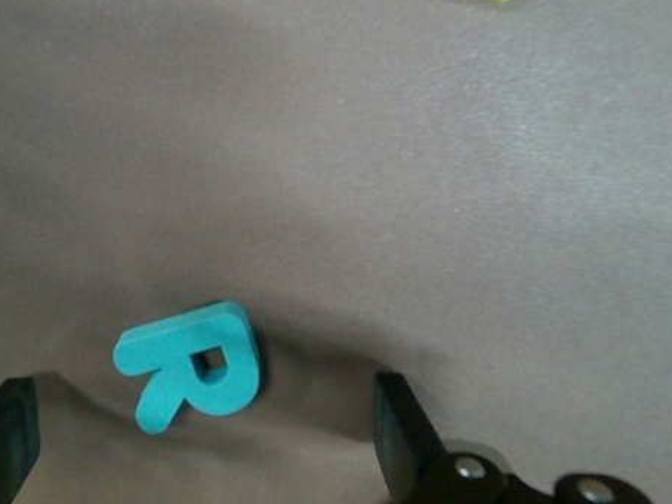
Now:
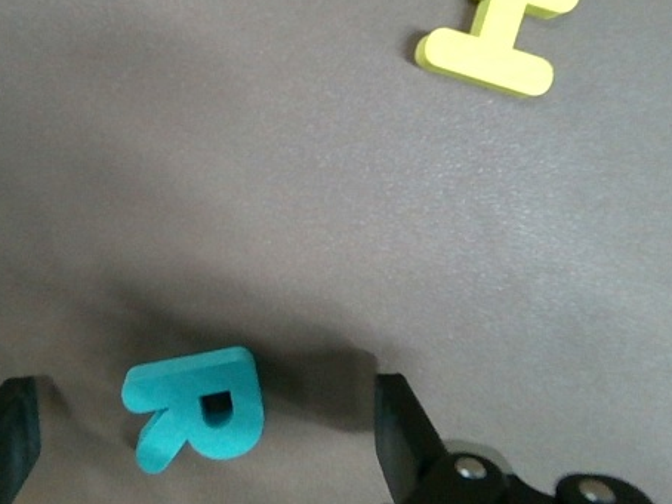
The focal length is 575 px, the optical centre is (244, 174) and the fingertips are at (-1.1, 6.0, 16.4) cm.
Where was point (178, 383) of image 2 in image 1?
[171, 342]
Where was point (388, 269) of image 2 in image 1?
[376, 205]
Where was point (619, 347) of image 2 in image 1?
[640, 267]
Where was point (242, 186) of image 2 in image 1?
[212, 135]
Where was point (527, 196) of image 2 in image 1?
[522, 110]
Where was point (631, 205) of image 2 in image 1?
[643, 106]
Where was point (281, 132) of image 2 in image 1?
[245, 73]
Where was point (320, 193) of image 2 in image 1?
[293, 132]
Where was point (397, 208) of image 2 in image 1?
[378, 139]
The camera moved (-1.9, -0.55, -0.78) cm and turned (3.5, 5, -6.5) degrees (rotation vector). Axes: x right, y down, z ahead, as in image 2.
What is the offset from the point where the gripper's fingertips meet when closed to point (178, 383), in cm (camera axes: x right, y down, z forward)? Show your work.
Same point in image 1: (171, 342)
Lens distortion: small
With the camera's turn undone = (171, 342) rotated by (-3.5, -5, 6.5) degrees = (96, 371)
Disparity in x = 96 - 178 = -82 px
Pixels from centre = 96 - 244 = -148 px
Depth = (focal length * move right - pixels from centre * move ahead) / disparity = (575 * (-1.9) - (-148) * (-0.78)) / (-82) = (-1092.5 - 115.44) / (-82) = -1207.94 / (-82) = 14.7 cm
Right of the camera = (x - centre x) * depth / focal length = (178 - 244) * 14.7 / 575 = -1.7 cm
Down from the camera = (y - centre y) * depth / focal length = (383 - 174) * 14.7 / 575 = 5.3 cm
From the fingertips = (right, down, depth) - fingertips = (-1.7, 5.3, 14.7) - (-1.1, 6.0, 16.4) = (-0.6, -0.7, -1.7) cm
Between the fingers? yes
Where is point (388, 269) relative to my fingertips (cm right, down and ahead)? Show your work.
Same point in image 1: (376, 205)
Lens distortion: small
With the camera's turn undone = (376, 205) rotated by (-3.5, -5, 6.5) degrees = (319, 251)
Disparity in x = 319 - 388 = -69 px
Pixels from centre = 319 - 244 = 75 px
Depth = (focal length * move right - pixels from centre * move ahead) / disparity = (575 * (-1.9) - 75 * (-0.78)) / (-69) = (-1092.5 - (-58.5)) / (-69) = -1034 / (-69) = 15.0 cm
Right of the camera = (x - centre x) * depth / focal length = (388 - 244) * 15.0 / 575 = 3.8 cm
Down from the camera = (y - centre y) * depth / focal length = (269 - 174) * 15.0 / 575 = 2.5 cm
From the fingertips = (right, down, depth) - fingertips = (3.8, 2.5, 15.0) - (-1.1, 6.0, 16.4) = (4.9, -3.5, -1.4) cm
Between the fingers? no
